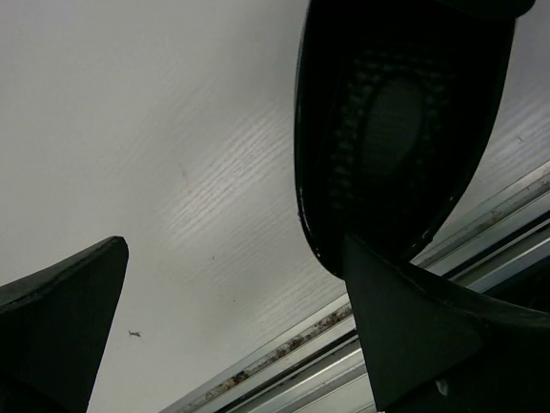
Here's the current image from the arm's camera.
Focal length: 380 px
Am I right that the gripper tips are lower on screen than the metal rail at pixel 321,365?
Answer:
no
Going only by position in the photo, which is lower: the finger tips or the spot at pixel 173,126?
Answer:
the finger tips
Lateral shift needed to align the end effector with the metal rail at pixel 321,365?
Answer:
6.1 centimeters to the right
